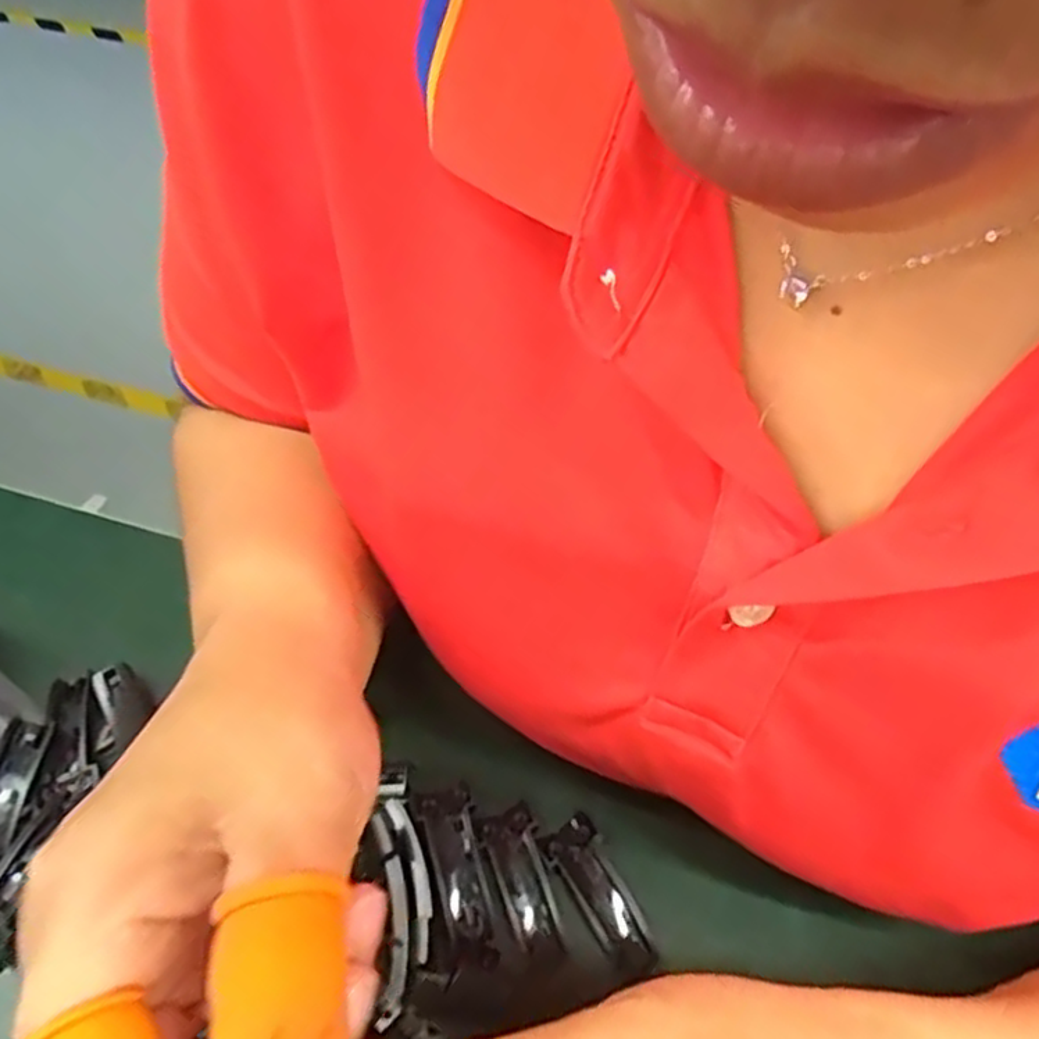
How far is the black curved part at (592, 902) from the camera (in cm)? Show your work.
Endpoints: (560, 827), (650, 971)
True size ~ 6.4 cm
Size in the image = sqrt((650 - 560)**2 + (971 - 827)**2) = 170 px
Focal length ~ 860 px
Distance = focal length * true size / size in the image = 860 * 6.4 / 170 = 32.4 cm
